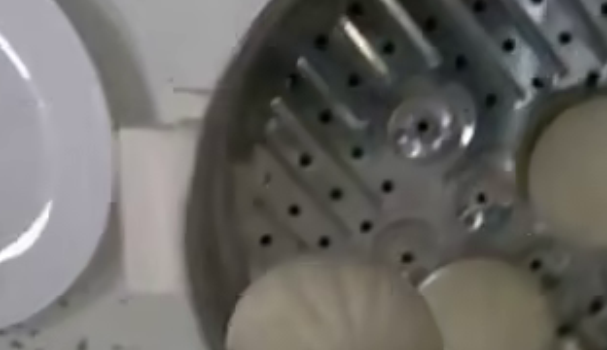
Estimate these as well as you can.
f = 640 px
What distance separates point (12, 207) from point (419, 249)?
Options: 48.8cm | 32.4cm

32.4cm

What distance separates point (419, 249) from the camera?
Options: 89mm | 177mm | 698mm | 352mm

352mm

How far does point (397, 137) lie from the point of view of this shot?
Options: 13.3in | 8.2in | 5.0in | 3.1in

13.3in

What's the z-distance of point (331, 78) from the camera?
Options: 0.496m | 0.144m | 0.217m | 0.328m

0.328m

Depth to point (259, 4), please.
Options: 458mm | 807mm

458mm

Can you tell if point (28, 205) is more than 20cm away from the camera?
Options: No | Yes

Yes

